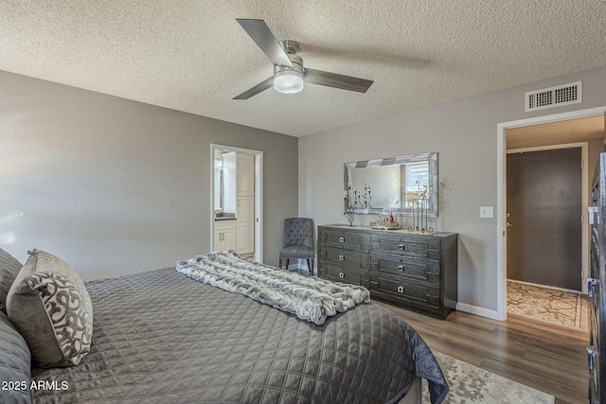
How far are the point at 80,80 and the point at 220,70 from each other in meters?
1.52

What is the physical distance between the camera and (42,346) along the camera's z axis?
1.05m

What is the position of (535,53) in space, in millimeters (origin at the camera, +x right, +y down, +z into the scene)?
(1888, -1208, 2287)

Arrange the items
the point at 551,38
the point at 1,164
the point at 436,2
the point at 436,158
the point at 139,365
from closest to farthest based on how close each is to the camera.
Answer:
the point at 139,365 < the point at 436,2 < the point at 551,38 < the point at 1,164 < the point at 436,158

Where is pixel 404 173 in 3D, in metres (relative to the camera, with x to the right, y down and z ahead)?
(1.39, -0.39, 3.85)

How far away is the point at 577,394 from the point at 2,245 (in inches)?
191

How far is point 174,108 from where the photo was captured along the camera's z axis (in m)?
3.69

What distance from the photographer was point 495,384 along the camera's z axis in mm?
1978

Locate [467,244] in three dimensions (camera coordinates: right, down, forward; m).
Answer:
(1.94, 0.50, 3.32)

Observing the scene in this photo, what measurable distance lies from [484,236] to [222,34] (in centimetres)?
329

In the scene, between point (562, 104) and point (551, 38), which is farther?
point (562, 104)

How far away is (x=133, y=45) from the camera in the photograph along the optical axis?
86.8 inches

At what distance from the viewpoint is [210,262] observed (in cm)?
245

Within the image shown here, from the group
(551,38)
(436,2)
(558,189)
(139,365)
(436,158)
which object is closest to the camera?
(139,365)

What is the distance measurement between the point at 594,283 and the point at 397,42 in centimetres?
191

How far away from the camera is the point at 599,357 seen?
42.8 inches

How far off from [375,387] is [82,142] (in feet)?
11.9

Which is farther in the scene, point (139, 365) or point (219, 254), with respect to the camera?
point (219, 254)

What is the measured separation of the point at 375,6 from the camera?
1.77 m

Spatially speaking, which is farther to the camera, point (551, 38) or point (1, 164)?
point (1, 164)

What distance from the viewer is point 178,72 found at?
2656 mm

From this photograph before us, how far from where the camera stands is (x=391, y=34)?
2051mm

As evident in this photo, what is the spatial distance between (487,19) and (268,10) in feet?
4.76
